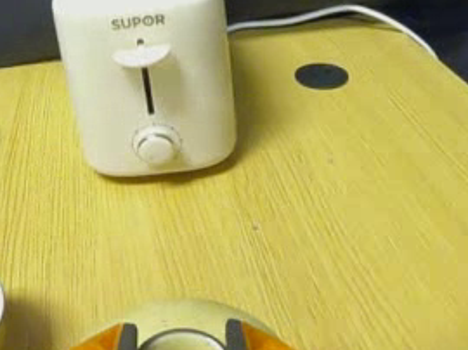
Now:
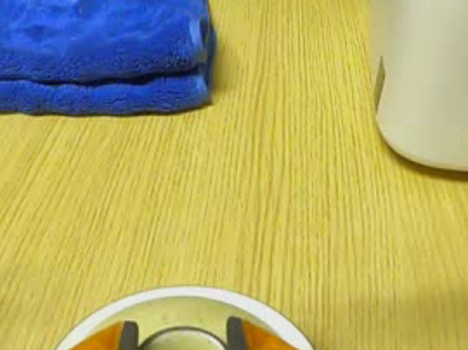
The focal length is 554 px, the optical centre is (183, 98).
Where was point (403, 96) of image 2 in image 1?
[84, 132]
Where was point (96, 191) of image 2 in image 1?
out of view
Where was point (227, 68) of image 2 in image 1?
out of view
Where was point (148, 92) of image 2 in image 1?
out of view
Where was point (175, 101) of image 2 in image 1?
out of view
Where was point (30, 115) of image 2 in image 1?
out of view
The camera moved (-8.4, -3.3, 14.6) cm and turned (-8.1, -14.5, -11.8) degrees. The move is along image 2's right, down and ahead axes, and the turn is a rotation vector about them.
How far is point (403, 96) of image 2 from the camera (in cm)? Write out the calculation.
Same point in image 1: (84, 132)
Lens distortion: too large to triangulate
Estimated depth ≈ 27.9 cm
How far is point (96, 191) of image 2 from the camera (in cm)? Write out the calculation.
Same point in image 1: out of view, so can't triangulate
Estimated depth ≈ 30.6 cm
